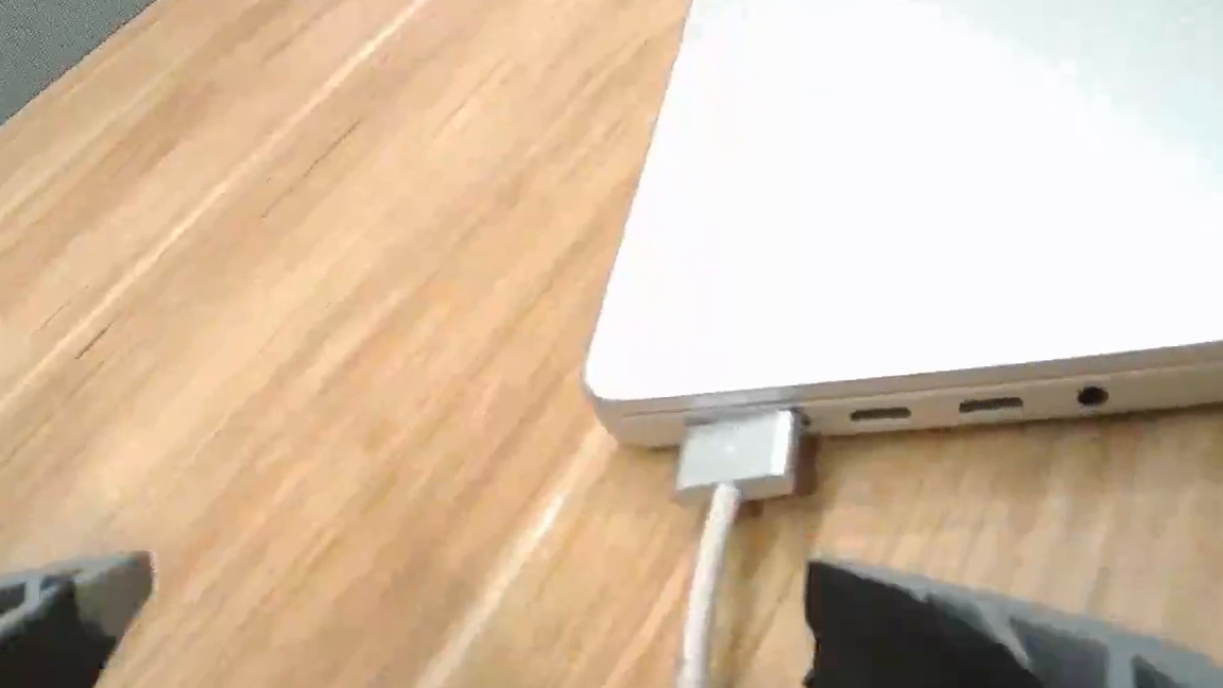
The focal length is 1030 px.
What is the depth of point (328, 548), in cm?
18.8
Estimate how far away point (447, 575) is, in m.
0.169
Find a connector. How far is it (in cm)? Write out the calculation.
Position in the image: (743, 456)
Edge pixels: (677, 454), (802, 454)
Apparent span = 802 - 677 = 125 px
Real span ~ 1.7 cm
Depth = focal length * real span / apparent span = 1030 * 1.7 / 125 = 14.0 cm
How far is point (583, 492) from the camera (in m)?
0.170
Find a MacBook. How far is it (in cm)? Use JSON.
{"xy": [1180, 81], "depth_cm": 15.3}
